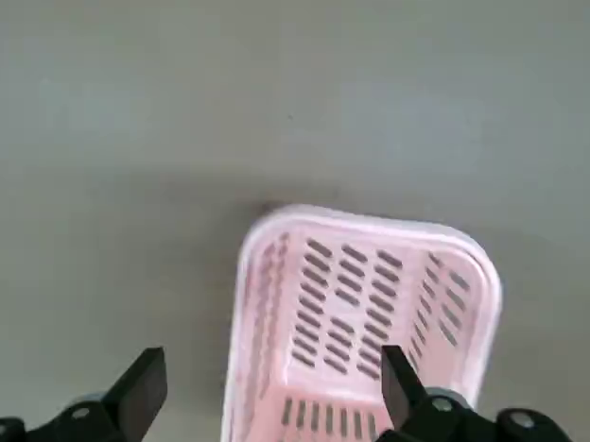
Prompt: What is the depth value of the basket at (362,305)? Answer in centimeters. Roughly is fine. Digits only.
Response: 44

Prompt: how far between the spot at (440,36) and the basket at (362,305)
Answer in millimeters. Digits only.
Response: 310

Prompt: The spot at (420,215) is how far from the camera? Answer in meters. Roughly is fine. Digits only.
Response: 0.41

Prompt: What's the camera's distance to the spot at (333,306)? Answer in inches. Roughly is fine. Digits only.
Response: 17

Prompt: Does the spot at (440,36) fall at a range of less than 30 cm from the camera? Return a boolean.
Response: false

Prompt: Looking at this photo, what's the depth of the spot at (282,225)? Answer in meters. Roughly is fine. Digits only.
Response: 0.28

